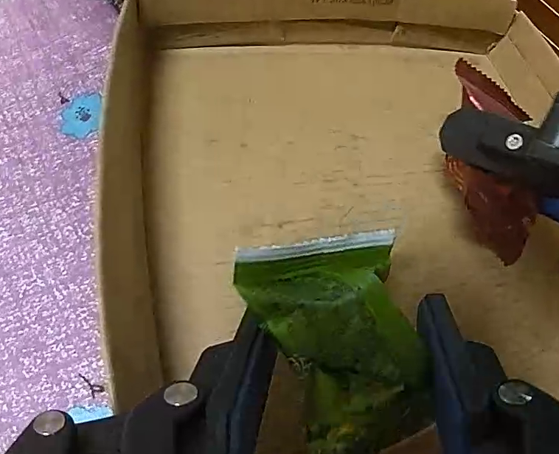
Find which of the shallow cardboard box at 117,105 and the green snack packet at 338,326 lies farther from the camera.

I think the shallow cardboard box.

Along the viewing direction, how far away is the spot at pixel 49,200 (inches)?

6.2 in, roughly.

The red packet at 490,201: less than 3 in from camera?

Nope.

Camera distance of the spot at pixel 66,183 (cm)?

Depth: 16.1 cm.

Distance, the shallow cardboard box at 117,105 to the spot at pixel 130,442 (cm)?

About 11.1 cm, straight-line.

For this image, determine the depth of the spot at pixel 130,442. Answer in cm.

Looks like 6.9 cm.

